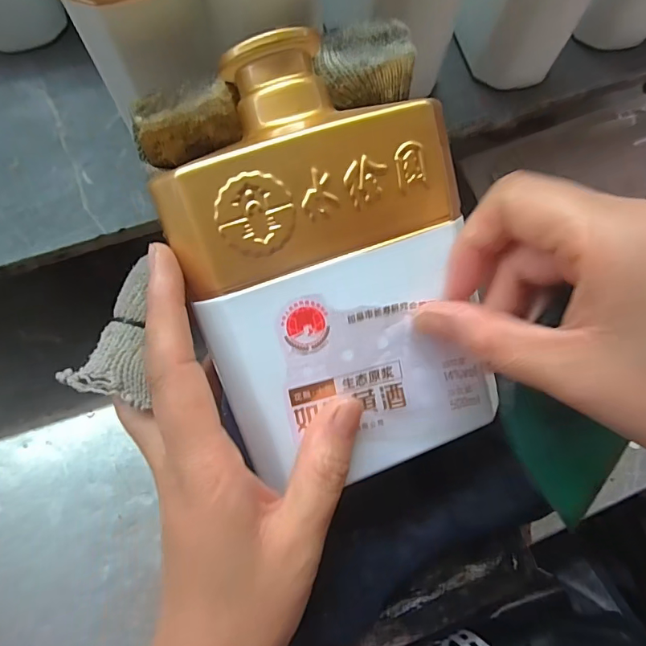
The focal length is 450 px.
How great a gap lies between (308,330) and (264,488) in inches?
2.38

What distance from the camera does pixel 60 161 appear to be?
0.832 feet

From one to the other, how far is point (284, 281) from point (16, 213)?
0.179 m

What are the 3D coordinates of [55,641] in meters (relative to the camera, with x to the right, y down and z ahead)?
(-0.167, 0.199, 0.282)

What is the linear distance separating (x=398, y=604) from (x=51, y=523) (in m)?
0.238

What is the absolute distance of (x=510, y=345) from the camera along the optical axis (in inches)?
6.02

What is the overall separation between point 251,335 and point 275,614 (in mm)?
97

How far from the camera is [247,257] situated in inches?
6.19

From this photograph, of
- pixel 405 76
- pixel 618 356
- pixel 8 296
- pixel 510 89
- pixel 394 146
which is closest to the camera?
pixel 618 356

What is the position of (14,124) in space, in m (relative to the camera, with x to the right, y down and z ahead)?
(-0.178, -0.114, 0.259)

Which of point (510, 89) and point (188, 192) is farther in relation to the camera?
point (510, 89)

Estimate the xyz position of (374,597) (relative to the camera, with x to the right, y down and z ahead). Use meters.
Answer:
(0.024, 0.130, 0.214)

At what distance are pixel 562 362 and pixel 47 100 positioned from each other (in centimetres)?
30.3

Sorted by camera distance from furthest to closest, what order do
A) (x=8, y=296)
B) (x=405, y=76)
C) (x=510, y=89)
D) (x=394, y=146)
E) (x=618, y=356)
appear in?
(x=8, y=296) → (x=510, y=89) → (x=405, y=76) → (x=394, y=146) → (x=618, y=356)

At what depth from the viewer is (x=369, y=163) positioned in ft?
0.522

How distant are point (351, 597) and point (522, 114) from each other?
0.944 feet

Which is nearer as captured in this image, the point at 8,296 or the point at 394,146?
the point at 394,146

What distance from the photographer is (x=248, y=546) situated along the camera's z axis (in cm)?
15.3

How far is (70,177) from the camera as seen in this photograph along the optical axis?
9.86 inches

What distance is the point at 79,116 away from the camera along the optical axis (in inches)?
10.37

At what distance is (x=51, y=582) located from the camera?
291 mm

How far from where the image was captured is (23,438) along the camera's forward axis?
0.335 metres

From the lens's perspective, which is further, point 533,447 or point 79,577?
point 79,577
